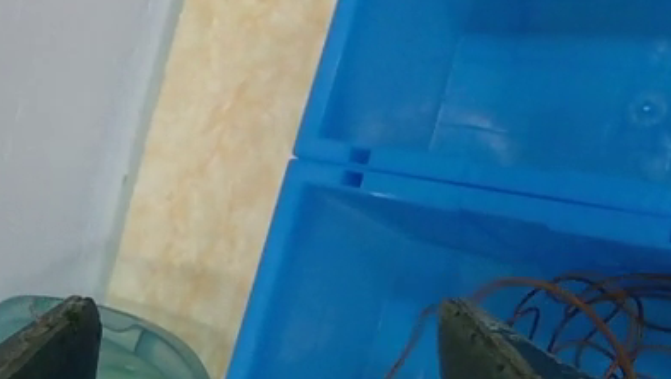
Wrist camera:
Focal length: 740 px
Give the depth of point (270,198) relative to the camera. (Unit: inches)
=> 19.5 inches.
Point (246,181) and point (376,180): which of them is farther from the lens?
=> Point (246,181).
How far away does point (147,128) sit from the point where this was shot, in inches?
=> 22.7 inches.
